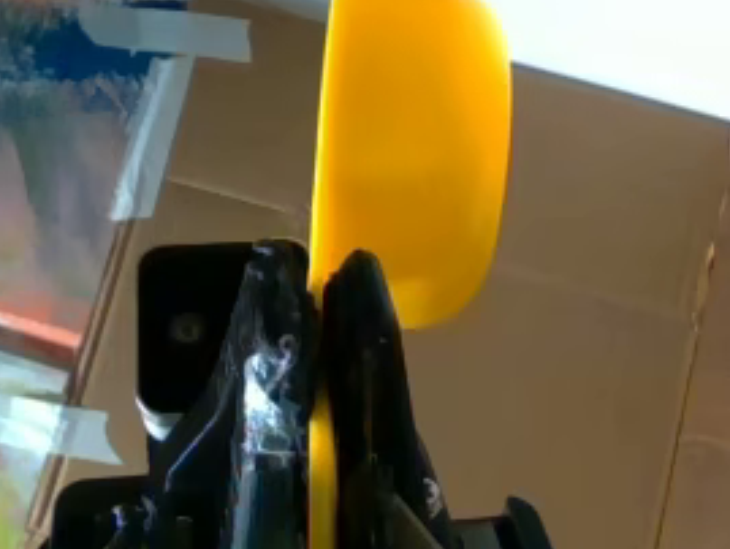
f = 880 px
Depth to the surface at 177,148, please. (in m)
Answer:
0.905m
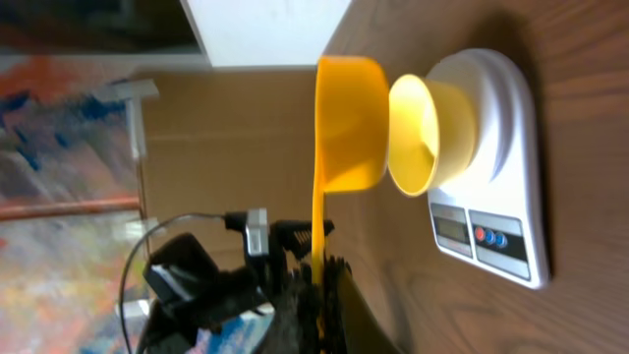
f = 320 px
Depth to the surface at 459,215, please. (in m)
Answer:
0.347m
